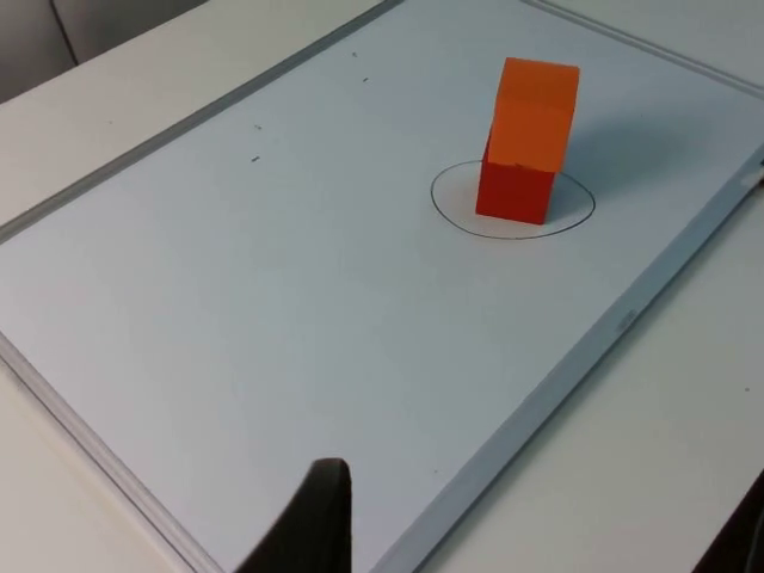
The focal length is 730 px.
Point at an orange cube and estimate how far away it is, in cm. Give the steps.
Position in the image: (536, 114)
Edges: (511, 220), (543, 62)
Size in the image = sqrt((543 - 511)**2 + (220 - 62)**2) = 161 px
Real size ~ 11.1 cm
Distance from the camera = focal length * real size / size in the image = 730 * 11.1 / 161 = 50.3 cm
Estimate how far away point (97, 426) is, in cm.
44.4
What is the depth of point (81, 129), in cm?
64.1
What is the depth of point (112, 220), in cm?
55.8
